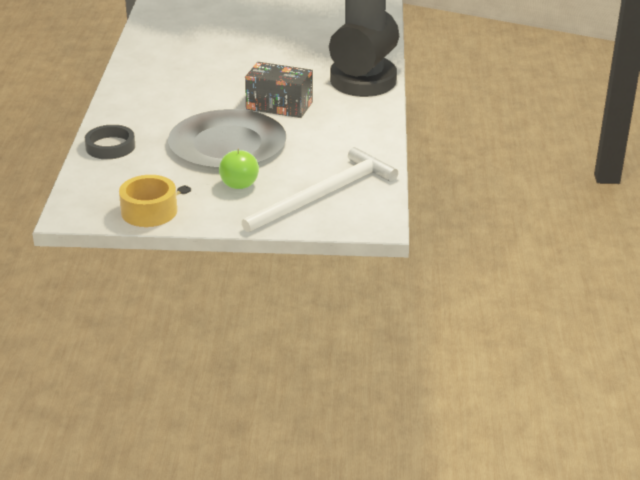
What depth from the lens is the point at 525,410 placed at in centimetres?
297.2

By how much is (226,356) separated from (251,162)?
1092mm

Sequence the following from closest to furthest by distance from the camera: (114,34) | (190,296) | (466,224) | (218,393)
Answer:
(218,393) → (190,296) → (466,224) → (114,34)

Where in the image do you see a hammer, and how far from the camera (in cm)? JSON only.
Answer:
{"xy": [323, 188], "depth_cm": 215.0}

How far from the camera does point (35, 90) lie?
4.406m

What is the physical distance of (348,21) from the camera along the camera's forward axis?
2446 millimetres

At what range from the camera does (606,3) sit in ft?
15.496

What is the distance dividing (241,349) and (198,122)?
3.122 ft

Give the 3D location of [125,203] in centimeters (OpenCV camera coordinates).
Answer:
(-34.0, -6.4, 206.8)

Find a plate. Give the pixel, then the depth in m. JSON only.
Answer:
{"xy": [226, 135], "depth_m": 2.345}

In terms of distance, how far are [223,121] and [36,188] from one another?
1.622 meters

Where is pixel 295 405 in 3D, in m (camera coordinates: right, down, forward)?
(-0.062, 0.417, 2.983)

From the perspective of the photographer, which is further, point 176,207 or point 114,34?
point 114,34

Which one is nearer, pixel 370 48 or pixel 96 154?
pixel 96 154

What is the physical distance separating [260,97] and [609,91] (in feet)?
5.445

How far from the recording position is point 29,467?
280.0cm

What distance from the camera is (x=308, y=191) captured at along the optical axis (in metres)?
2.133

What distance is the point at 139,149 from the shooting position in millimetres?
2305

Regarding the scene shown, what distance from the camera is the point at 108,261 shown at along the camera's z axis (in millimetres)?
3498
